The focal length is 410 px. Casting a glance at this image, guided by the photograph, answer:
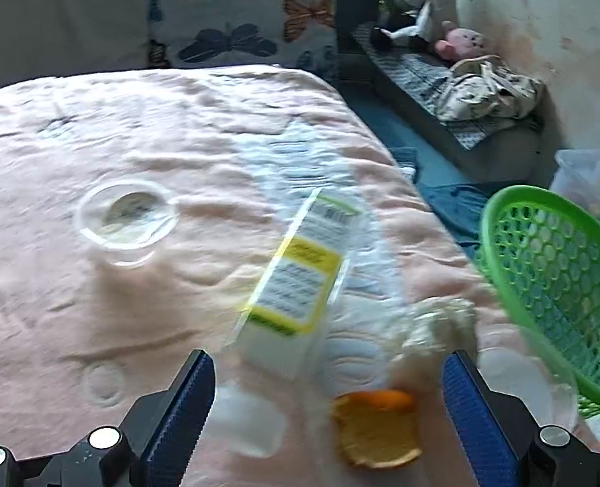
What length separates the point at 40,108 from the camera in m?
0.378

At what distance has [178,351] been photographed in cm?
22.4

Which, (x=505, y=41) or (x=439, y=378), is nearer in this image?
(x=439, y=378)

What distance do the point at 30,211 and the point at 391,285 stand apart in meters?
0.284

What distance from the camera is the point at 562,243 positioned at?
0.440m

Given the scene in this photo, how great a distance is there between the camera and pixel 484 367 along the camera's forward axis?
0.249 metres

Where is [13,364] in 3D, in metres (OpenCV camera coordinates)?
(-0.168, 0.069, 0.191)

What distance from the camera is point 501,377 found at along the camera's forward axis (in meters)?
0.244

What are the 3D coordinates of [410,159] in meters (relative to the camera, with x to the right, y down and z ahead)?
(0.275, -0.211, 0.998)

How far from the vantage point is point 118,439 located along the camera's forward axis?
0.073 meters

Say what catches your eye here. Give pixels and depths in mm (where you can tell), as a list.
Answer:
- orange peel (377, 429): 193 mm
- crumpled paper ball (433, 329): 195 mm
- clear cup (125, 221)
- basket (574, 292): 447 mm

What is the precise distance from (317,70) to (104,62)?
0.626 metres

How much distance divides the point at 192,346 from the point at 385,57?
4.034ft

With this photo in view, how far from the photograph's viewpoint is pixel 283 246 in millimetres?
224

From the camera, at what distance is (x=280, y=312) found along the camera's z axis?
19.3 centimetres

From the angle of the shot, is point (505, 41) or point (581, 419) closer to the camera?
point (581, 419)

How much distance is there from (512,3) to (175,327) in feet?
4.176

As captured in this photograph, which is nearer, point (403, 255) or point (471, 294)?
point (471, 294)
